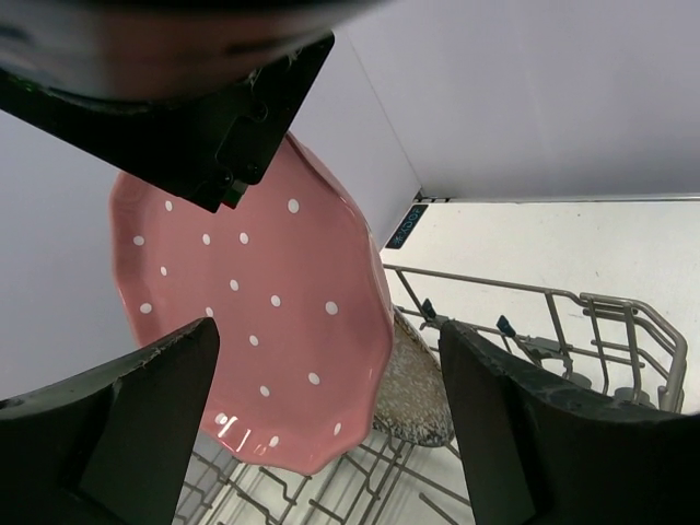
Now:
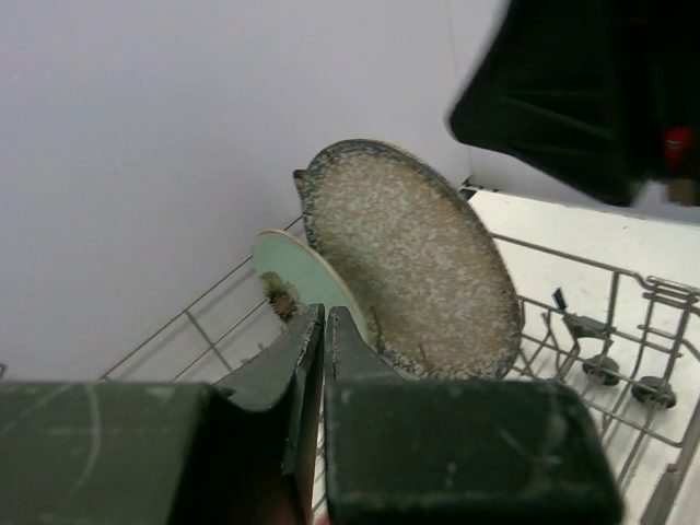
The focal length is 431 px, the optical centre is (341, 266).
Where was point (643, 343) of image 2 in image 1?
[603, 358]
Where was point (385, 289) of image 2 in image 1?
hidden
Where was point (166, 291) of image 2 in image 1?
hidden
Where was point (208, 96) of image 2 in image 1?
[102, 196]
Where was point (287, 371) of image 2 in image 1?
on the gripper
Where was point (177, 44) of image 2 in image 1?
[52, 154]
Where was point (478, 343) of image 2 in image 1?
[425, 398]
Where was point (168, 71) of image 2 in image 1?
[50, 184]
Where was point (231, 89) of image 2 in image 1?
hidden
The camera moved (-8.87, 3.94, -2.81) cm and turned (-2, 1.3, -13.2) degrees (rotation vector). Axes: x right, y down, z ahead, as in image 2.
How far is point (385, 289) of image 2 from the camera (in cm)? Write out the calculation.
Same point in image 1: hidden, so can't triangulate
Estimated depth ~ 46.1 cm
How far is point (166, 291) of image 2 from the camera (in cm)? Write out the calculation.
Same point in image 1: hidden, so can't triangulate
Estimated depth ~ 48.5 cm
